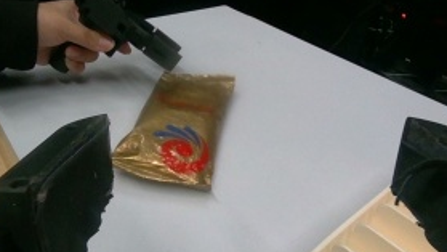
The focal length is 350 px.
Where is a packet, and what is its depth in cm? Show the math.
Pixel: (178, 132)
Opposite edges: (138, 116), (219, 134)
Size in the image = sqrt((219 - 138)^2 + (134 - 116)^2) = 83 px
Actual size: about 8.5 cm
Depth = focal length * actual size / size in the image = 350 * 8.5 / 83 = 35.8 cm
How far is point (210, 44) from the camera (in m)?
0.582
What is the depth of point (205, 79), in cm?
43.8
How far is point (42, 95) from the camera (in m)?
0.415
